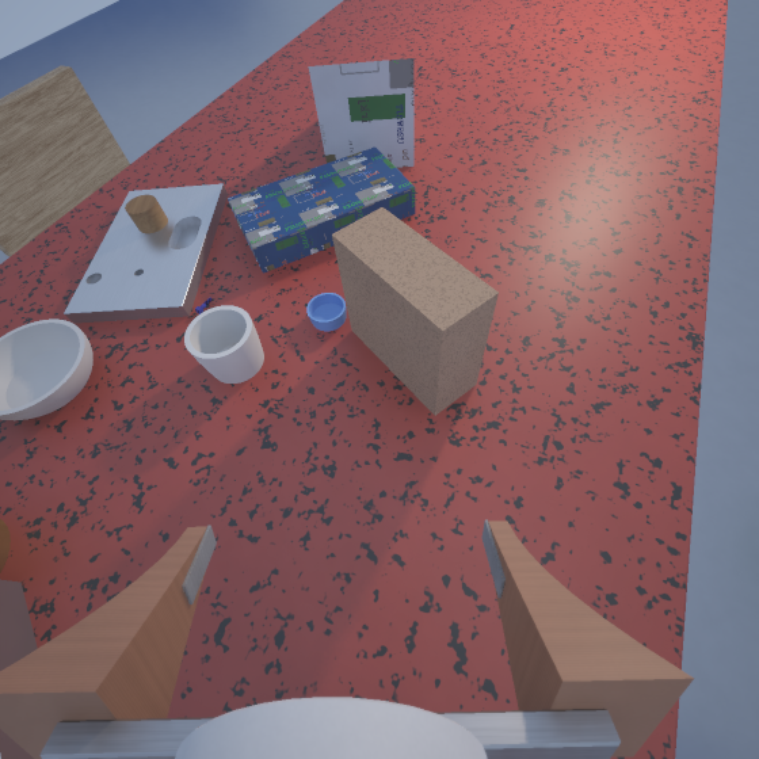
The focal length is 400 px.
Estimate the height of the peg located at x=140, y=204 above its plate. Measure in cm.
2.6
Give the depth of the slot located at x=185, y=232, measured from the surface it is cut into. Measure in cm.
1.2
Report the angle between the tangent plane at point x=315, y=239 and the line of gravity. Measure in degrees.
0
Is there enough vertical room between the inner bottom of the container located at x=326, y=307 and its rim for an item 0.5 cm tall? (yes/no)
yes
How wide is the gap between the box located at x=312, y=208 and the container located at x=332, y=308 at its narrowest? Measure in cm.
7.5
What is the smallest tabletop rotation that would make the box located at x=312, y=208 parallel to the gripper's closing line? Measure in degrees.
26
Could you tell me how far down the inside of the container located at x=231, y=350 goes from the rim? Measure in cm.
4.1
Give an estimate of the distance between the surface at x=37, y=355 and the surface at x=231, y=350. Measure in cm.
22.0
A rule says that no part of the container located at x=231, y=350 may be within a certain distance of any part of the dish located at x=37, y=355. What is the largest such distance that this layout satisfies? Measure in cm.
9.8
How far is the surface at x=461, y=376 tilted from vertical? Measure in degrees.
0
